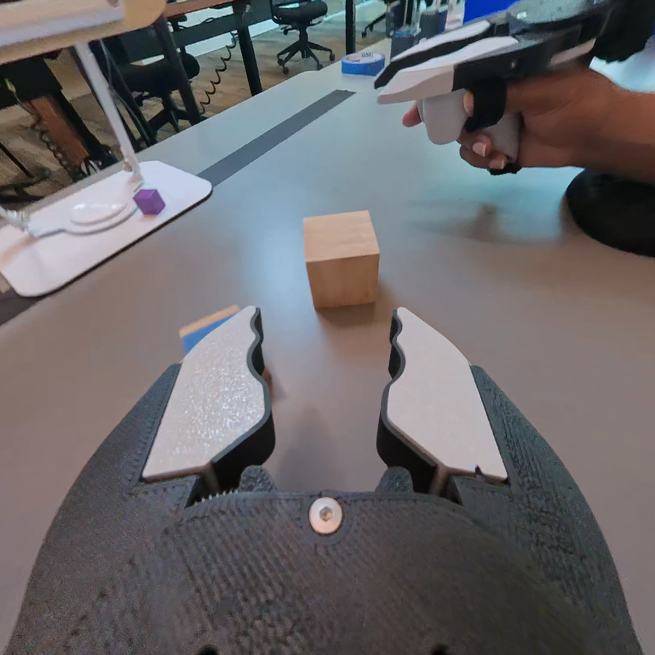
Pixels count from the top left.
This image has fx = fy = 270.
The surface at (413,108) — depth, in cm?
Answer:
25 cm
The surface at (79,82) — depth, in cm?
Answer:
307 cm
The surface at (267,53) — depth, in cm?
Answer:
363 cm
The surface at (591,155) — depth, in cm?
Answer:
23 cm
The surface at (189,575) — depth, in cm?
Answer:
4 cm
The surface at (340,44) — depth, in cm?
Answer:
346 cm
